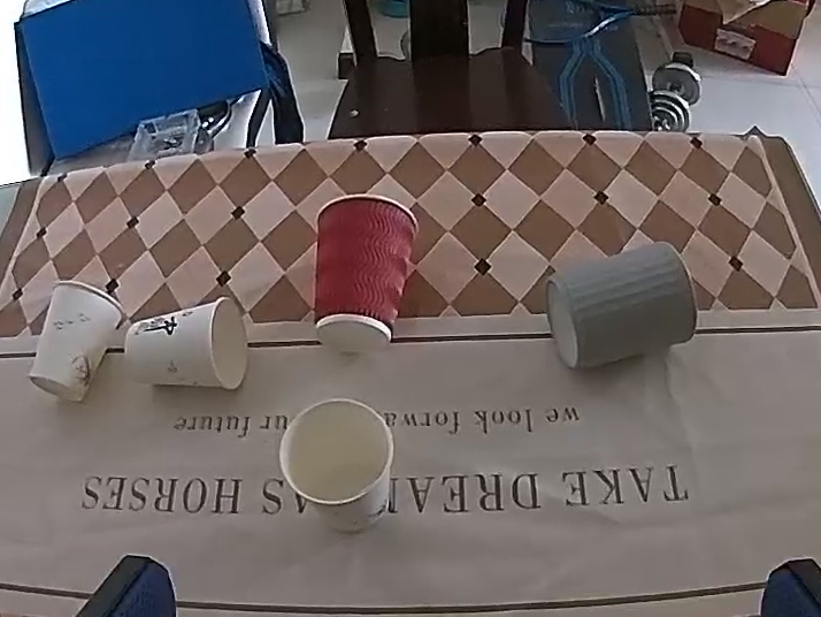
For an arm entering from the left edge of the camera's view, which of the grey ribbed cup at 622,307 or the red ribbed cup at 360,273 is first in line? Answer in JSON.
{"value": "the red ribbed cup"}
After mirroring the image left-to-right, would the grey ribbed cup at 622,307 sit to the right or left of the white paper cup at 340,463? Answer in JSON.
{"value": "left"}
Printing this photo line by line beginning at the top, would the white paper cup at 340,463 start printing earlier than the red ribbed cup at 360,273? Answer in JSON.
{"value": "no"}
